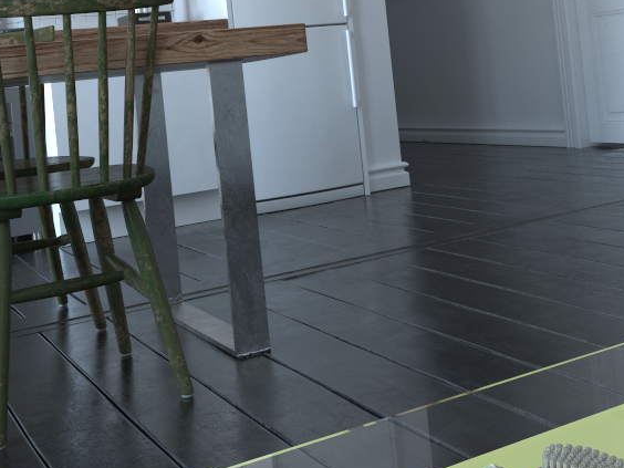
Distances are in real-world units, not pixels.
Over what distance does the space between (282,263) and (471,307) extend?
932 millimetres

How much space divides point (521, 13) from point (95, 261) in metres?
3.36

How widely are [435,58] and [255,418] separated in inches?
208

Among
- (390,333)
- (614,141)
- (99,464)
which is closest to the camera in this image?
(99,464)

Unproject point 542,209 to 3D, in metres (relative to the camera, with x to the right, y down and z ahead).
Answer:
(0.87, -0.09, 3.68)

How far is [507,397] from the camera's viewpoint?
761 cm

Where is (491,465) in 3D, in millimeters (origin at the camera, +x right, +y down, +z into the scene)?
(1576, 1980, 8929)

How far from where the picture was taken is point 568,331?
214 centimetres

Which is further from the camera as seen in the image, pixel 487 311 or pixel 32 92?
pixel 487 311

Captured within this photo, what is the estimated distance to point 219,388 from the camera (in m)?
2.06

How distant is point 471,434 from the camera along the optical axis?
26.2ft

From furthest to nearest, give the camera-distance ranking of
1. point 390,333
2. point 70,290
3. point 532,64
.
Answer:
point 532,64
point 390,333
point 70,290

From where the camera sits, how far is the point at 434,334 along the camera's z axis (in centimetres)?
224

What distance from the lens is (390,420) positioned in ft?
25.3

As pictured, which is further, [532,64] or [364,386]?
[532,64]

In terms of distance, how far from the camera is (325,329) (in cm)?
239

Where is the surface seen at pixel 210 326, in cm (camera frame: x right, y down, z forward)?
(-25, 22, 249)

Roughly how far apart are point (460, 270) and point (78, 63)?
54.1 inches

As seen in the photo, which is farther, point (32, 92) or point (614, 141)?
point (614, 141)

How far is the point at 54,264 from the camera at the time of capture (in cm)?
293

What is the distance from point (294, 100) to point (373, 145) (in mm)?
518

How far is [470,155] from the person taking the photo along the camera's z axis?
5.88 meters

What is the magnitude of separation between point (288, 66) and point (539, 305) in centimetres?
229
